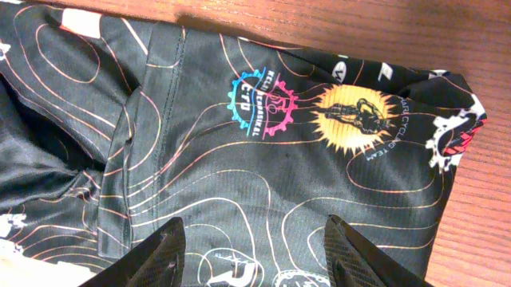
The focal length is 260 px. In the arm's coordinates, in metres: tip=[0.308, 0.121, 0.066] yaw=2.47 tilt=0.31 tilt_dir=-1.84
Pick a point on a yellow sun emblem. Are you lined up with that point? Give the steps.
Yellow sun emblem: at (352, 110)
Spot straight below the gripper: (264, 192)
Error right in the picture ≈ 0.043 m
Error up in the picture ≈ 0.046 m
Picture right, in the arm's axes = (cos(yaw), sin(yaw)) = (cos(2.47), sin(2.47)) = (-0.783, 0.622)
Picture up, in the arm's axes = (-sin(yaw), cos(yaw)) = (-0.622, -0.783)
Move = error right · picture right + error up · picture up = 0.043 · (-0.783, 0.622) + 0.046 · (-0.622, -0.783) = (-0.062, -0.009) m
Target = tip + move = (0.308, 0.121) + (-0.062, -0.009) = (0.246, 0.112) m
Length of the move = √((-0.062)² + (-0.009)²) = 0.063 m
Lined up (within 0.02 m)? 0.063 ≥ 0.02, so no
